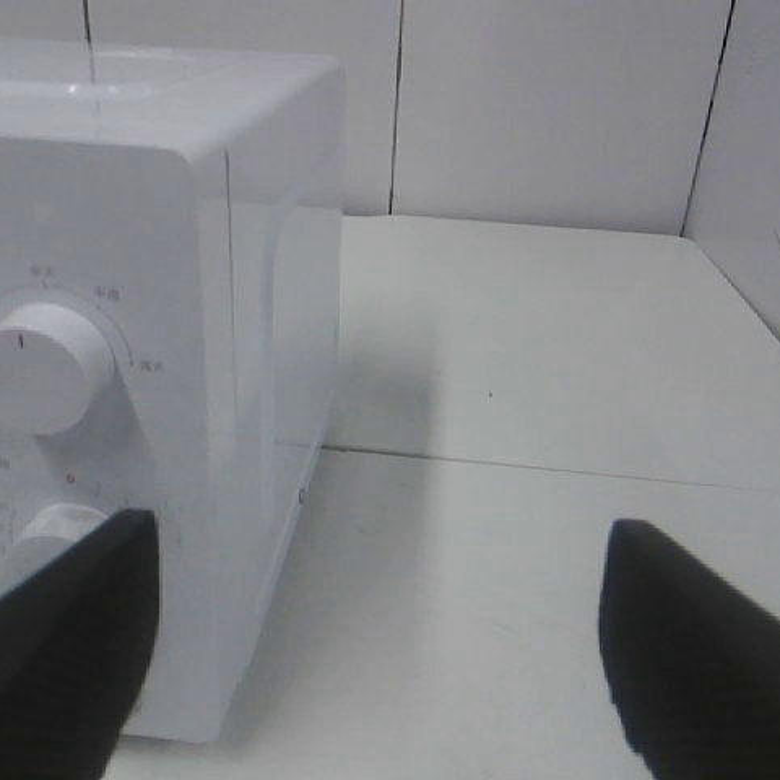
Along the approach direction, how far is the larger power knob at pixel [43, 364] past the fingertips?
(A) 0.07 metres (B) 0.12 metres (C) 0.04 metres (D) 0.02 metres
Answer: (B)
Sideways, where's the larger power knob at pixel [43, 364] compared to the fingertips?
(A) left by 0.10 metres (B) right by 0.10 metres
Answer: (A)
